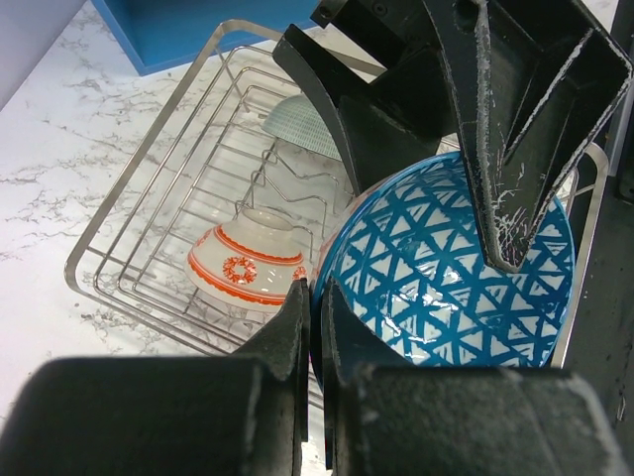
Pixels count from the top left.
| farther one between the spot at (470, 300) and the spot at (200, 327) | The spot at (200, 327). |
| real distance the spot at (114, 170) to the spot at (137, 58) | 14.5 cm. |
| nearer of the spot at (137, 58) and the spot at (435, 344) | The spot at (435, 344). |
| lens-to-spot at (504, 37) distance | 12.9 cm. |
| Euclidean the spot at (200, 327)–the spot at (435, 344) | 29.7 cm. |
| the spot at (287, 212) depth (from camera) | 45.1 cm. |
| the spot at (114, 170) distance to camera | 47.1 cm. |
